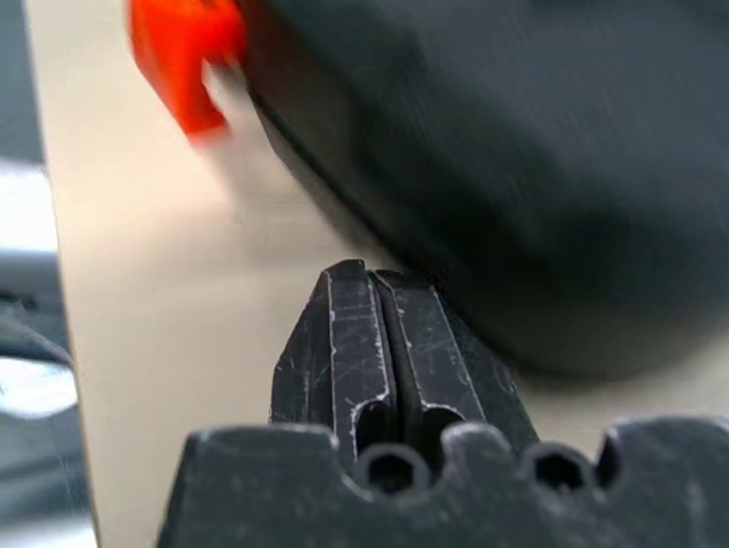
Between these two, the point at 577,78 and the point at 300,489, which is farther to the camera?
the point at 577,78

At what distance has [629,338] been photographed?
10.0 centimetres

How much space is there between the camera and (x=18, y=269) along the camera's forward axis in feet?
1.075

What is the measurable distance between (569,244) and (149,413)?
96 mm

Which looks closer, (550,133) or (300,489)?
(300,489)

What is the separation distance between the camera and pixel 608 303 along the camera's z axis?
0.093m

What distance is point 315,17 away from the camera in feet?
0.318

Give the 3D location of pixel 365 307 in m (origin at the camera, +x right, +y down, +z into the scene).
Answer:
(0.000, 0.005, 0.078)

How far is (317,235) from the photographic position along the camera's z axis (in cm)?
14.3

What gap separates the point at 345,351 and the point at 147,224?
99mm

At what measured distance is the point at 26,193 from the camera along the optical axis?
345mm

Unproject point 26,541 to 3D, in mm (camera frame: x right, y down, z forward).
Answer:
(-154, 122, 243)

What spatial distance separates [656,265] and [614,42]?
0.042 metres

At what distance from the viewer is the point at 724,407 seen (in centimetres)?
12.9

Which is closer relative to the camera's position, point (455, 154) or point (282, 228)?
point (455, 154)

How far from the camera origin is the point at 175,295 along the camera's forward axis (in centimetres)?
13.7

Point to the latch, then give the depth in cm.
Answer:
(175, 24), 10.4 cm

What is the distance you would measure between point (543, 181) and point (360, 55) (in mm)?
37
